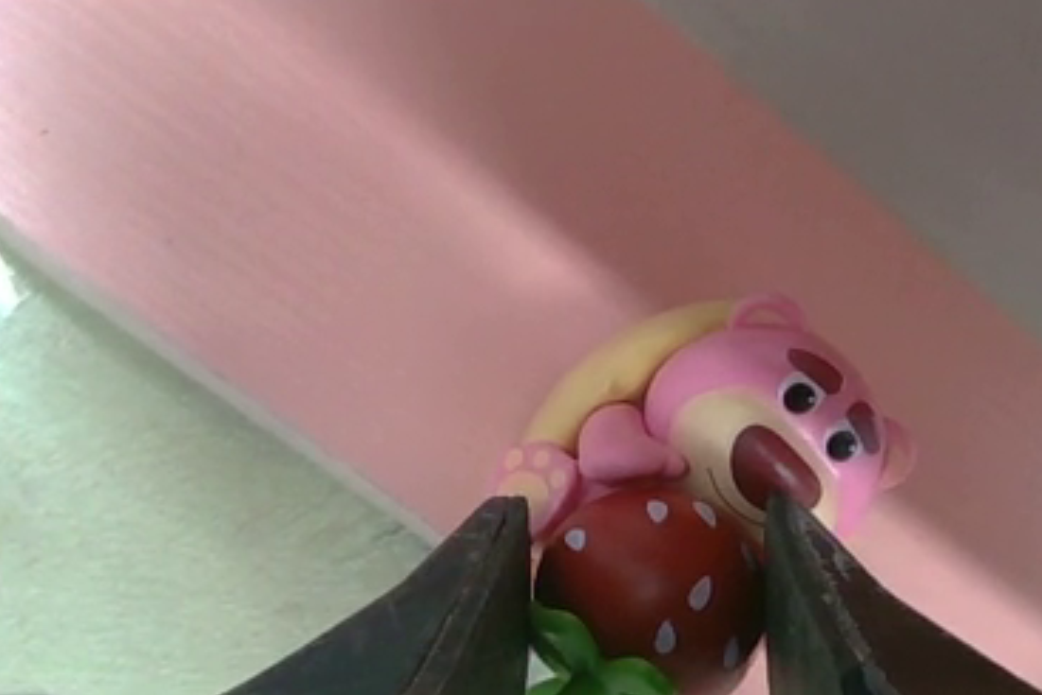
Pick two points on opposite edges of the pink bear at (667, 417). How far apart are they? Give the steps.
True size ≈ 5.0 cm
Endpoints: (536, 421), (879, 412)
Size in the image = √((879 - 536)² + (421 - 412)²) = 343 px
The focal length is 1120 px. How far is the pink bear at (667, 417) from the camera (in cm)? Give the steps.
Distance = focal length · true size / size in the image = 1120 · 5.0 / 343 = 16.3 cm
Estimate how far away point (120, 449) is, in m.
0.189
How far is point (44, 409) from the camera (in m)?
0.186
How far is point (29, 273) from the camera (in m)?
0.188
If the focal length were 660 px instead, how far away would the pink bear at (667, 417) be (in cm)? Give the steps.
Distance = focal length · true size / size in the image = 660 · 5.0 / 343 = 9.6 cm
